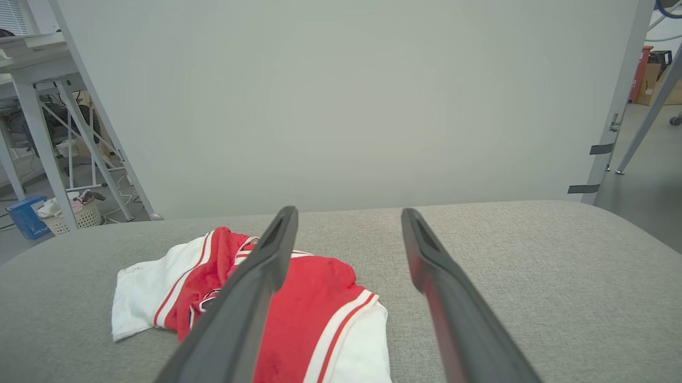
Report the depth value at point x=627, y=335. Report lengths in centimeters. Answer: 20.5 cm
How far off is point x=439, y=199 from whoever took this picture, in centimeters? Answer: 63.8 cm
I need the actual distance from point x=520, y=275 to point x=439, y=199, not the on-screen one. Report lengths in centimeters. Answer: 37.1 cm
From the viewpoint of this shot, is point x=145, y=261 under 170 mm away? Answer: no
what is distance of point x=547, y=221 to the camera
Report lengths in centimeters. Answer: 36.7 cm
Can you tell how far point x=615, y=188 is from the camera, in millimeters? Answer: 1144 mm
